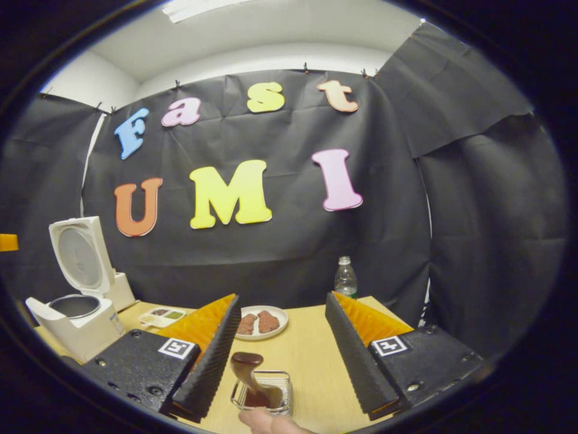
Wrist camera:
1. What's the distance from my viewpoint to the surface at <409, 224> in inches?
29.2 inches.
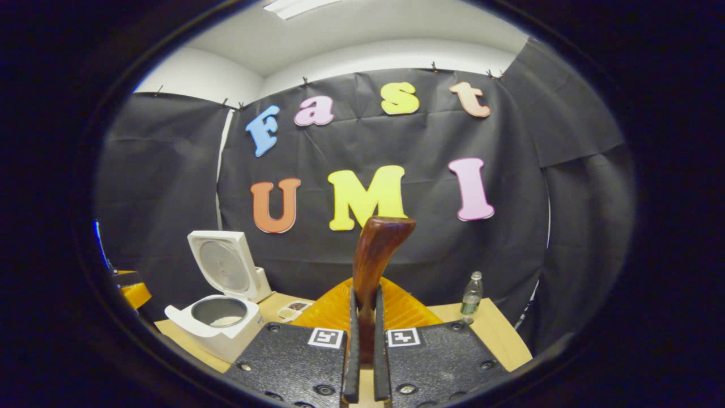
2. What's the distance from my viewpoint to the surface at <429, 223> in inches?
28.1 inches.
